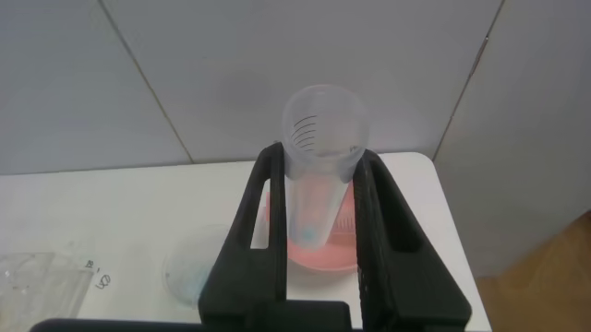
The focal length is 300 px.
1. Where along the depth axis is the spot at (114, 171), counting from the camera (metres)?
approx. 0.513 metres
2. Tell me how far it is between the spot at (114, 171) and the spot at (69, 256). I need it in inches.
approx. 6.0 inches
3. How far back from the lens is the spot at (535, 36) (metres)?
approx. 0.326 metres
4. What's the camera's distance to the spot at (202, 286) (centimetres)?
approx. 37.8 centimetres
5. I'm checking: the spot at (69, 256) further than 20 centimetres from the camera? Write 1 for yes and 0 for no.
1
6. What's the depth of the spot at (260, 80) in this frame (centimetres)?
approx. 37.5 centimetres
